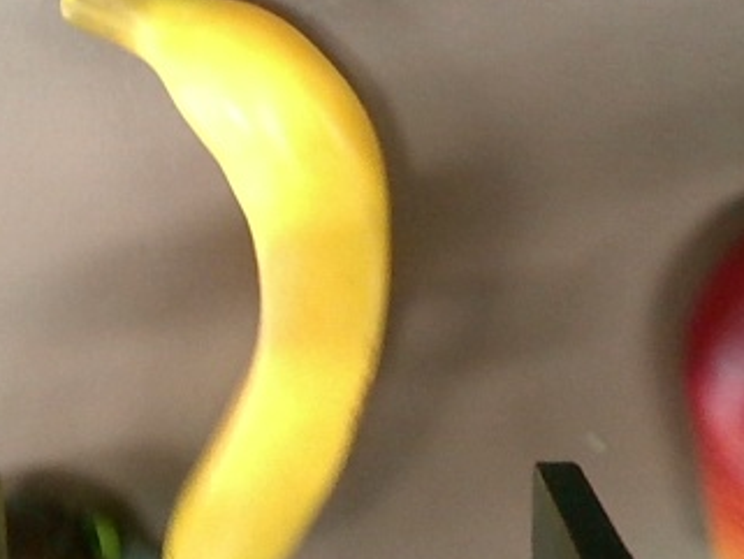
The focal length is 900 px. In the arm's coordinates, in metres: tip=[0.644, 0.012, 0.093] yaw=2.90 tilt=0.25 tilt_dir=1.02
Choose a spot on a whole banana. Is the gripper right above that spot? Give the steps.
Whole banana: pixel (274, 277)
Spot straight below the gripper: (308, 311)
Error right in the image ~ -0.009 m
Error up in the image ~ 0.007 m
Image right, in the arm's axes = (cos(yaw), sin(yaw)) = (cos(2.90), sin(2.90)) = (-0.971, 0.239)
Image up, in the arm's axes = (-sin(yaw), cos(yaw)) = (-0.239, -0.971)
Move = error right * image right + error up * image up = -0.009 * (-0.971, 0.239) + 0.007 * (-0.239, -0.971) = (0.007, -0.009) m
New position = tip + move = (0.644, 0.012) + (0.007, -0.009) = (0.651, 0.003) m
Distance to move = sqrt(0.007**2 + (-0.009)**2) = 0.011 m
Lined up (within 0.02 m)? 0.011 < 0.02, so yes
